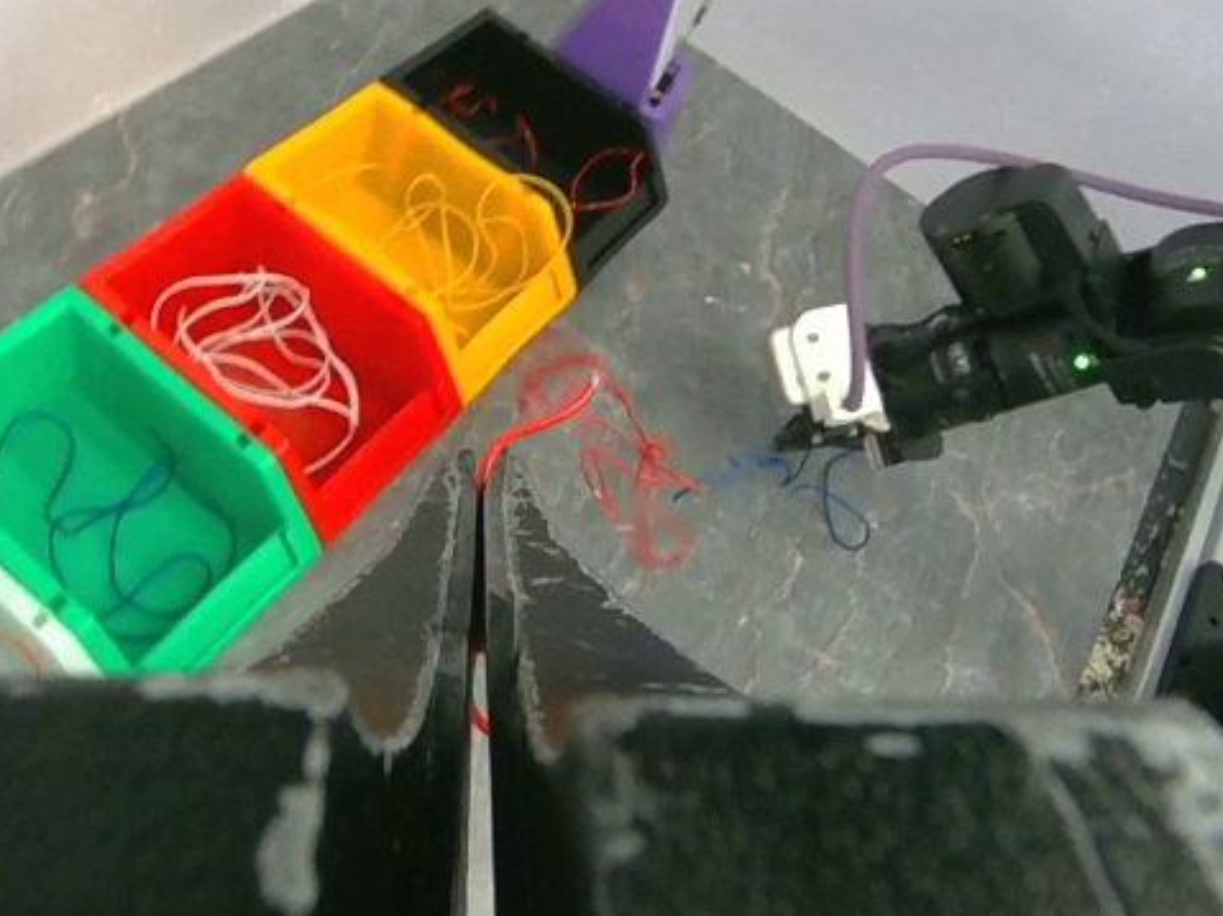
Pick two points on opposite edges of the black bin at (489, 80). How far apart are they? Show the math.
Physical span ≈ 18.4 cm
Edge pixels: (449, 33), (637, 229)
Span in the image = √((637 − 449)² + (229 − 33)²) = 272 px
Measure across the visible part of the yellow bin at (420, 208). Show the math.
Physical span ≈ 18.4 cm
Edge pixels: (329, 113), (537, 331)
Span in the image = √((537 − 329)² + (331 − 113)²) = 301 px
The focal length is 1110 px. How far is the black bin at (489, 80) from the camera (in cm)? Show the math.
Distance = focal length × physical span ÷ span in the image = 1110 × 18.4 ÷ 272 = 75.1 cm
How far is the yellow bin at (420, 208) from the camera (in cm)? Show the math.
Distance = focal length × physical span ÷ span in the image = 1110 × 18.4 ÷ 301 = 67.9 cm
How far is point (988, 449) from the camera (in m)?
0.761
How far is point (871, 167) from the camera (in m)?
0.895
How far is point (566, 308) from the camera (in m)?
0.736
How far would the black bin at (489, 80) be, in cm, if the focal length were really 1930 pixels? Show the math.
Distance = focal length × physical span ÷ span in the image = 1930 × 18.4 ÷ 272 = 130.6 cm
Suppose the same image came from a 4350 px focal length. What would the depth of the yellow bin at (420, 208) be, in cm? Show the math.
Distance = focal length × physical span ÷ span in the image = 4350 × 18.4 ÷ 301 = 265.9 cm
